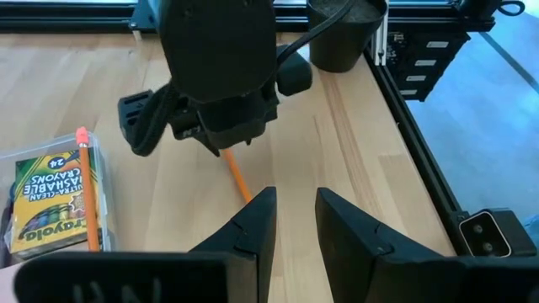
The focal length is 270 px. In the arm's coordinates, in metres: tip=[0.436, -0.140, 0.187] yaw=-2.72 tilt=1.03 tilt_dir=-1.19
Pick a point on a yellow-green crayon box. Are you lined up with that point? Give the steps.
Yellow-green crayon box: pixel (49, 221)
Spot straight below the gripper: (270, 301)
Error right in the image: about -0.206 m
Error up in the image: about 0.053 m
Image right, in the arm's axes = (cos(yaw), sin(yaw)) = (cos(-2.72), sin(-2.72)) = (-0.912, -0.409)
Image up, in the arm's axes = (-sin(yaw), cos(yaw)) = (0.409, -0.912)
Move = error right * image right + error up * image up = -0.206 * (-0.912, -0.409) + 0.053 * (0.409, -0.912) = (0.210, 0.036) m
New position = tip + move = (0.436, -0.140) + (0.210, 0.036) = (0.646, -0.104) m
Length of the move = sqrt(0.210^2 + 0.036^2) = 0.213 m
Lined up (within 0.02 m)? 0.213 >= 0.02, so no
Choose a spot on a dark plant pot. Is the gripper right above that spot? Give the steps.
Dark plant pot: pixel (338, 46)
Spot straight below the gripper: (270, 301)
Error right in the image: about 0.095 m
Error up in the image: about 0.330 m
Image right, in the arm's axes = (cos(yaw), sin(yaw)) = (cos(-2.72), sin(-2.72)) = (-0.912, -0.409)
Image up, in the arm's axes = (-sin(yaw), cos(yaw)) = (0.409, -0.912)
Move = error right * image right + error up * image up = 0.095 * (-0.912, -0.409) + 0.330 * (0.409, -0.912) = (0.048, -0.340) m
New position = tip + move = (0.436, -0.140) + (0.048, -0.340) = (0.484, -0.480) m
Length of the move = sqrt(0.048^2 + (-0.340)^2) = 0.343 m
Lined up (within 0.02 m)? 0.343 >= 0.02, so no
